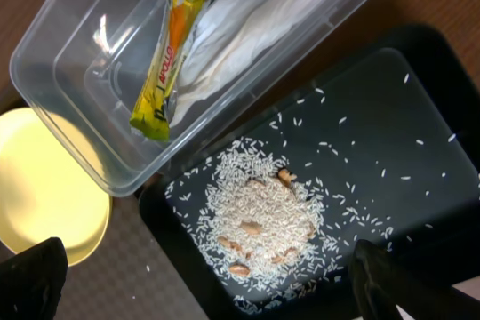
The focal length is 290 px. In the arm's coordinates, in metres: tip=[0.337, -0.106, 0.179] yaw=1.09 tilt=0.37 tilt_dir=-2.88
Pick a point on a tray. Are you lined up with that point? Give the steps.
Tray: pixel (399, 112)
Spot straight below the gripper: (254, 165)
Error right in the image ≈ 0.116 m
Error up in the image ≈ 0.050 m
Image right, in the arm's axes = (cos(yaw), sin(yaw)) = (cos(1.09), sin(1.09)) = (0.462, 0.887)
Image up, in the arm's axes = (-sin(yaw), cos(yaw)) = (-0.887, 0.462)
Move = error right * image right + error up * image up = 0.116 * (0.462, 0.887) + 0.050 * (-0.887, 0.462) = (0.009, 0.126) m
Goal = tip + move = (0.337, -0.106) + (0.009, 0.126) = (0.346, 0.020) m
Distance to move = sqrt(0.009^2 + 0.126^2) = 0.126 m
Lined up (within 0.02 m)? 0.126 >= 0.02, so no
